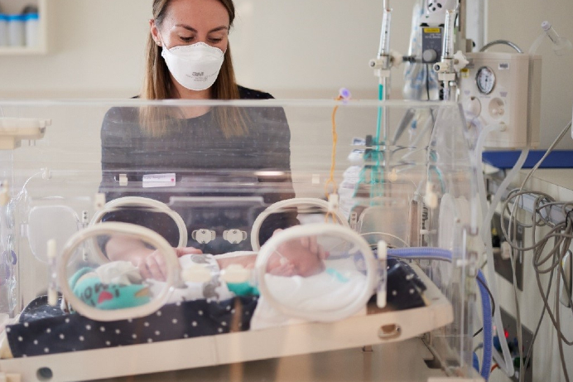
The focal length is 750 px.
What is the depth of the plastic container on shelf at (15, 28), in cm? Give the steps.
Endpoints: (16, 14), (17, 47)
True size ≈ 12.6 cm
Size in the image = √((17 − 16)² + (47 − 14)²) = 33 px
Depth = focal length × true size / size in the image = 750 × 12.6 / 33 = 286.4 cm
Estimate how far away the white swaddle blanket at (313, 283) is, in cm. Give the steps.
Endpoints: (257, 304), (366, 287)
True size ≈ 18.9 cm
Size in the image = √((366 − 257)² + (304 − 287)²) = 110 px
Depth = focal length × true size / size in the image = 750 × 18.9 / 110 = 128.9 cm
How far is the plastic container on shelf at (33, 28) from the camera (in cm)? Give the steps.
Endpoints: (32, 12), (32, 48)
True size ≈ 13.4 cm
Size in the image = 48 − 12 = 36 px
Depth = focal length × true size / size in the image = 750 × 13.4 / 36 = 279.2 cm
